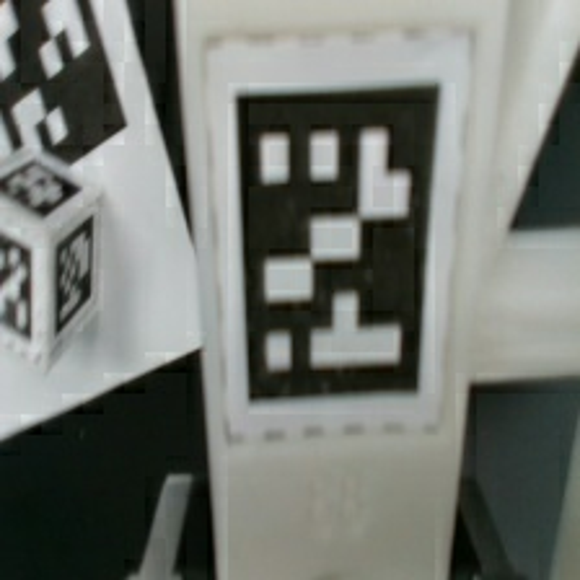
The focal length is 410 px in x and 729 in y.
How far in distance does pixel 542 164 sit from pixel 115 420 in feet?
0.56

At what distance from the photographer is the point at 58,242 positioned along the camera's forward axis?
0.436 feet

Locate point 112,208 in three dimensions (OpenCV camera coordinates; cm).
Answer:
(-6.8, -1.6, 15.3)

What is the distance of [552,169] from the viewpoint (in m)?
0.12

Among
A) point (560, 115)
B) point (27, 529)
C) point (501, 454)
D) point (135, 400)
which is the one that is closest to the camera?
point (560, 115)

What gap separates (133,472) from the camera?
0.18 meters

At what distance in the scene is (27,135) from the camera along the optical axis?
15.2cm

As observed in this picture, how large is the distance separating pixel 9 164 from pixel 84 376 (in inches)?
2.20

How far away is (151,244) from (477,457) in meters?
0.13

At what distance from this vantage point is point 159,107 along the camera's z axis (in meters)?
0.14

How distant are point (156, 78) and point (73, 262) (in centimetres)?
4.7

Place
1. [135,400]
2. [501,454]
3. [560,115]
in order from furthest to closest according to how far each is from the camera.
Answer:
[135,400] > [501,454] > [560,115]

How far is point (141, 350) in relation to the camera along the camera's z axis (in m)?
0.17

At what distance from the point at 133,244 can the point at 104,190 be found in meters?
0.01

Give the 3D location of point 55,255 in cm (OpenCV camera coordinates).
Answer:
(-7.7, -0.6, 13.3)

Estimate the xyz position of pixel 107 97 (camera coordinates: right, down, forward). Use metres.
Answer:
(-0.065, -0.037, 0.143)

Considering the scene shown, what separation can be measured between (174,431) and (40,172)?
7.5 centimetres

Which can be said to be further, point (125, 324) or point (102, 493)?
point (102, 493)

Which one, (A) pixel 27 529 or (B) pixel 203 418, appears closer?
(B) pixel 203 418

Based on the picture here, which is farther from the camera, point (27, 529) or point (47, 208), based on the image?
point (27, 529)

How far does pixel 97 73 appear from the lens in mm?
142

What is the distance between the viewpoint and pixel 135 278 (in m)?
0.16

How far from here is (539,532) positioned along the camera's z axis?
0.15 meters
